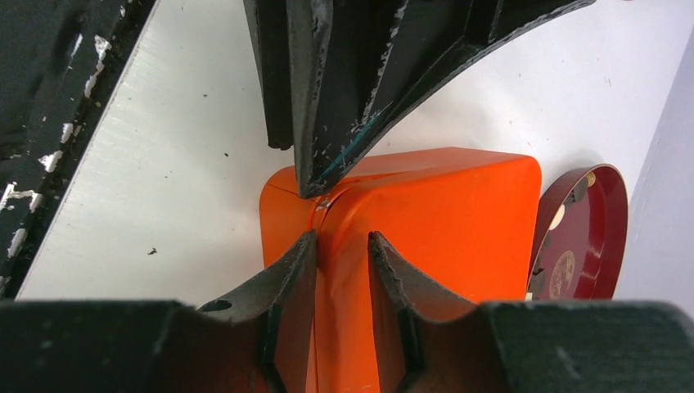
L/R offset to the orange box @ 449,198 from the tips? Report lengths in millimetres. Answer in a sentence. It's 57 mm to the right.
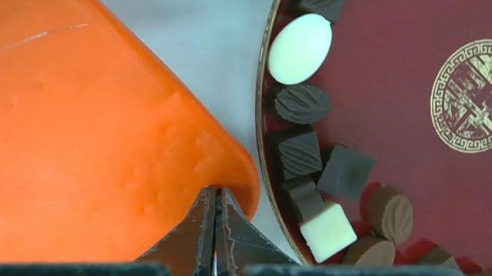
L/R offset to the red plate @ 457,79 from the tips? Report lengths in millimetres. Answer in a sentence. It's 146 mm to the right.
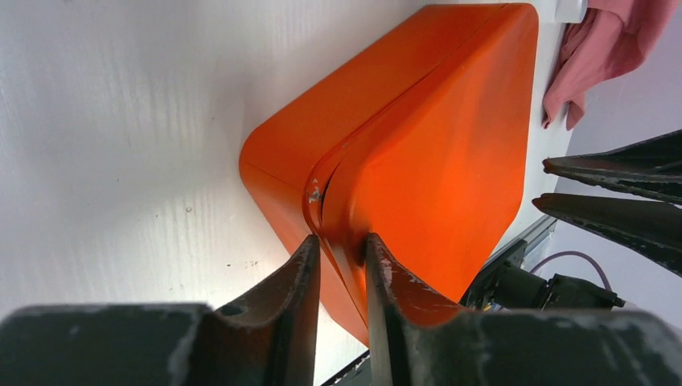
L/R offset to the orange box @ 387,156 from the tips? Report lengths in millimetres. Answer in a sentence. It's 18 mm to the right.
